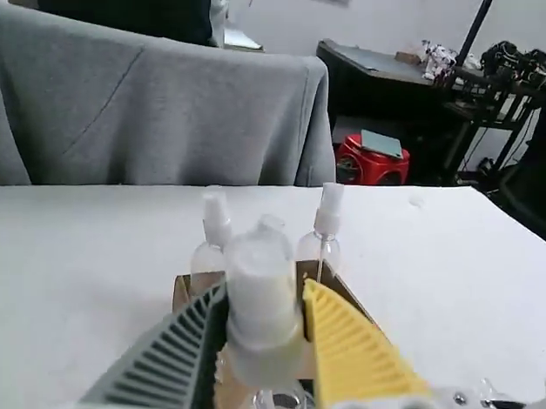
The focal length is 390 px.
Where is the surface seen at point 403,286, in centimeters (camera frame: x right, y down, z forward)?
(14.5, 9.1, 43.5)

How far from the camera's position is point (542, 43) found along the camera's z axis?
218.8cm

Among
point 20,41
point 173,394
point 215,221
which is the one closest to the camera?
point 173,394

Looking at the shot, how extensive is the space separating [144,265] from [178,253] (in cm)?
3.7

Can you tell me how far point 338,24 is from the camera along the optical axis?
2.056m

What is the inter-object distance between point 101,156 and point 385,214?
39.2 centimetres

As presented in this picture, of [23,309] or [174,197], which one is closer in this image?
[23,309]

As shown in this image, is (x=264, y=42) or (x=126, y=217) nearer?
(x=126, y=217)

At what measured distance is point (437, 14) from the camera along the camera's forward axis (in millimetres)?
2124

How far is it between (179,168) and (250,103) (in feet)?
0.442

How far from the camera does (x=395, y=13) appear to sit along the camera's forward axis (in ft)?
6.828

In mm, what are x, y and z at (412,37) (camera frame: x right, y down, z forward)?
(767, -918, 2167)

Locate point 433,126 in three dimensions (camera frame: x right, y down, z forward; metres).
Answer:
(0.791, -0.385, 1.940)

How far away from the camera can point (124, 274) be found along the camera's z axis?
0.387 m

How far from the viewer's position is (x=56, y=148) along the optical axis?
1.634 ft

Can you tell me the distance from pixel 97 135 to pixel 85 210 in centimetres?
10.0

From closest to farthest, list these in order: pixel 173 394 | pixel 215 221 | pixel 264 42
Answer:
1. pixel 173 394
2. pixel 215 221
3. pixel 264 42

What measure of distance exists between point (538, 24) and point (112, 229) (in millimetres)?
2560

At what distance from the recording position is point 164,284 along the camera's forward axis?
1.256 ft

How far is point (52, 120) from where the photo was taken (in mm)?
476

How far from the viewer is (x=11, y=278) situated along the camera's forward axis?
36.3 cm

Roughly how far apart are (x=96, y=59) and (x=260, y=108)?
0.670 ft
